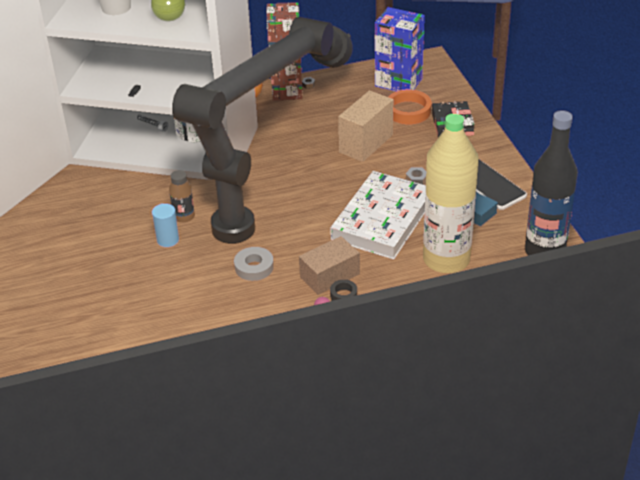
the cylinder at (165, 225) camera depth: 2.12 metres
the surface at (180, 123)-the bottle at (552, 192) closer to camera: the bottle at (552, 192)
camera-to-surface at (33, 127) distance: 2.23 metres
